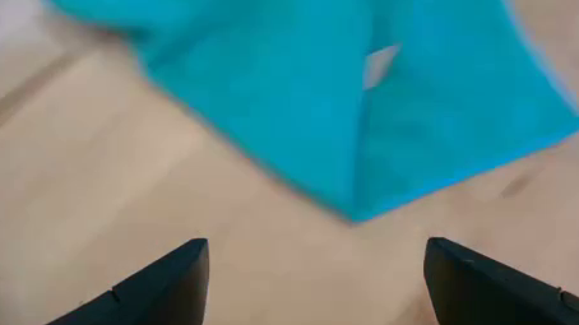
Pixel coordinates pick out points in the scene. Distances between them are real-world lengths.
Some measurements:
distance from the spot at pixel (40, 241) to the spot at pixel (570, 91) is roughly 0.312 metres
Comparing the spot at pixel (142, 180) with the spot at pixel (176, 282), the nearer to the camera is the spot at pixel (176, 282).
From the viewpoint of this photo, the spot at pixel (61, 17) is 0.261 metres away.
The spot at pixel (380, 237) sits 0.217 metres from the camera.
